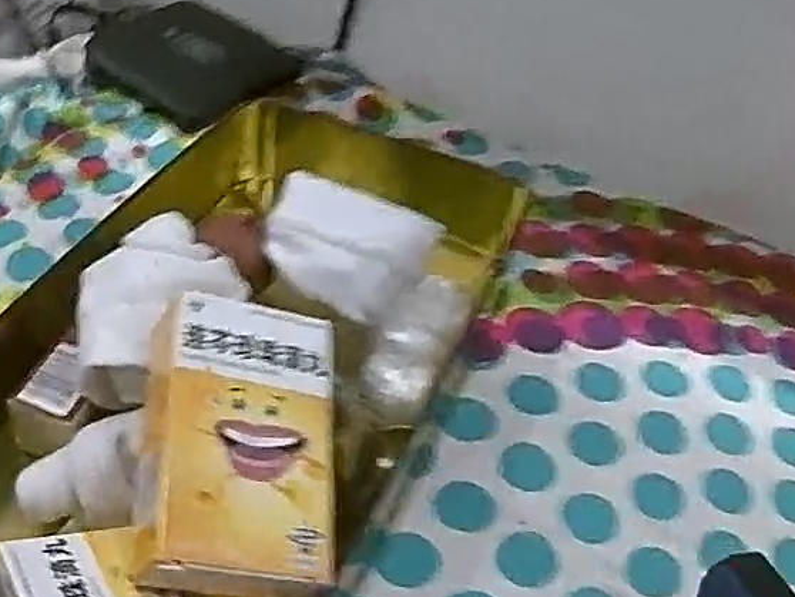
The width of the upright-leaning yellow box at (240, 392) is 5cm.
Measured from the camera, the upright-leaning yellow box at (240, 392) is 25cm away.
